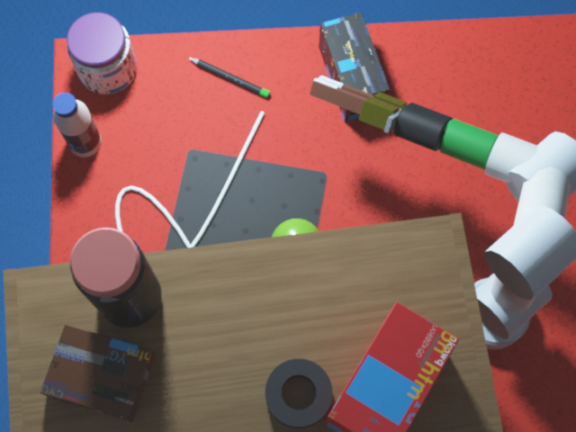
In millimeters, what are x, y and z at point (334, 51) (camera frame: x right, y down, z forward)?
(64, -228, 1335)

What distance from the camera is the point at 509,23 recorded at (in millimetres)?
1431

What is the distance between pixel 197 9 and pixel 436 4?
60.5 cm

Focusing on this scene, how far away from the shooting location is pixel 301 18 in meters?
2.424

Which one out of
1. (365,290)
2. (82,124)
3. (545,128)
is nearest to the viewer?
(365,290)

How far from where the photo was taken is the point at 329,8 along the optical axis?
243.2 cm

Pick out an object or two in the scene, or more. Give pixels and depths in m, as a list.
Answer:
- jar [101,53]: 1.310 m

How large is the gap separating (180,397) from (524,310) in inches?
18.24

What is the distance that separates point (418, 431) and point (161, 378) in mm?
245

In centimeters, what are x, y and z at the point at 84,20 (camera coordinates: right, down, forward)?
(-28.0, -26.9, 132.5)

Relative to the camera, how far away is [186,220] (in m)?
1.339

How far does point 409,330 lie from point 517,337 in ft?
1.491

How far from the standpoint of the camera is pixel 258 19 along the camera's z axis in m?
2.423

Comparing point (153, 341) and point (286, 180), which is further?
point (286, 180)

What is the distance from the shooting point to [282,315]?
0.926m

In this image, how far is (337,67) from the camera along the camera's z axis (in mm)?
1328

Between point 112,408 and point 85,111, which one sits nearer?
point 112,408

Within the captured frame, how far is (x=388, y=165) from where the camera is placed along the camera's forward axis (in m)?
1.364
